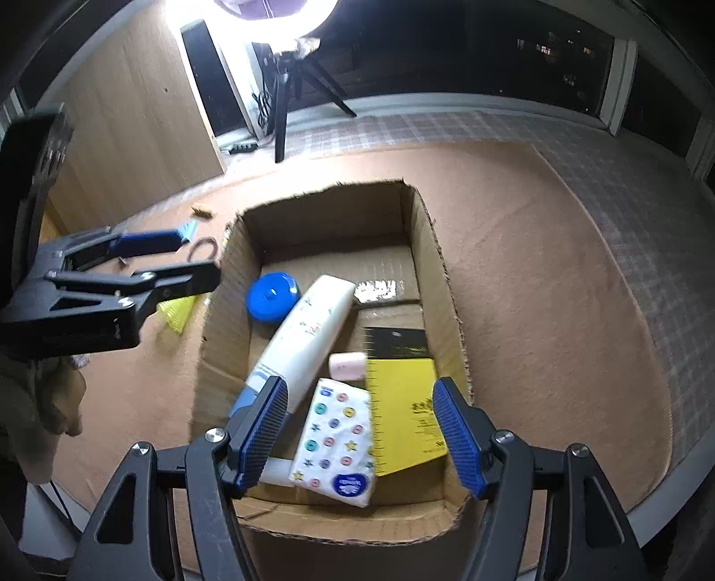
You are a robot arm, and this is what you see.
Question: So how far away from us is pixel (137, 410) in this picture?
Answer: Around 0.222 metres.

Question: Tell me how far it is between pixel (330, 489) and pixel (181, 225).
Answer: About 0.415 metres.

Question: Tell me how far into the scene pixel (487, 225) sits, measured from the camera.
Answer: I'd say 0.267 metres.

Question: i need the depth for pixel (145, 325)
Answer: About 0.275 metres.

